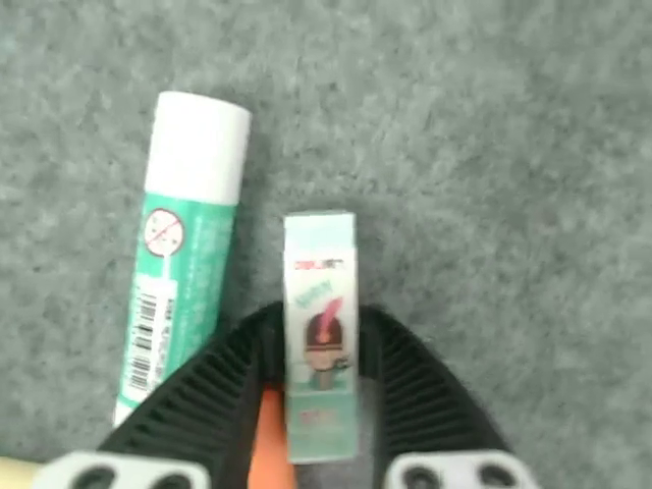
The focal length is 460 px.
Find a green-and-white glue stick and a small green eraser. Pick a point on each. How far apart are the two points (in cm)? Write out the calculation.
Green-and-white glue stick: at (182, 245), depth ≈ 9.4 cm
Small green eraser: at (320, 255), depth ≈ 10.0 cm
Offset across the image ≈ 2.8 cm
Depth offset = 10.0 - 9.4 = 0.6 cm
Total distance = √(offset across the image² + depth offset²) = √(2.8² + 0.6²) = 2.9 cm
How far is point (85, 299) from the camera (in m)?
0.111
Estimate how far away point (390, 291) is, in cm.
12.2
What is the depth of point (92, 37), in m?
0.104
